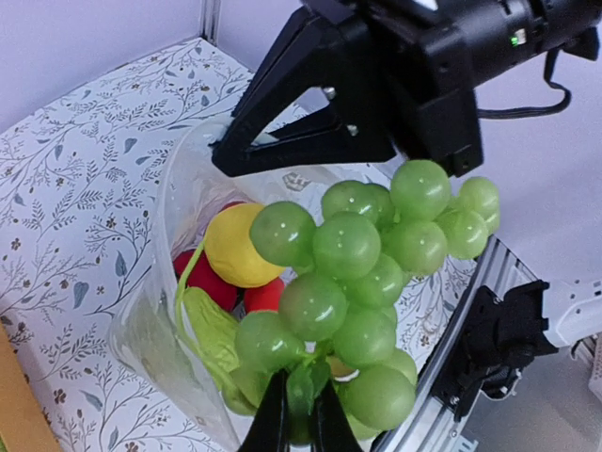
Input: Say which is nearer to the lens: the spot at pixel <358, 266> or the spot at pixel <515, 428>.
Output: spot at pixel <358, 266>
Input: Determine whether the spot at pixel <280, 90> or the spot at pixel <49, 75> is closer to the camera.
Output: spot at pixel <280, 90>
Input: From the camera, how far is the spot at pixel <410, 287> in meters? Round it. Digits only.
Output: 0.41
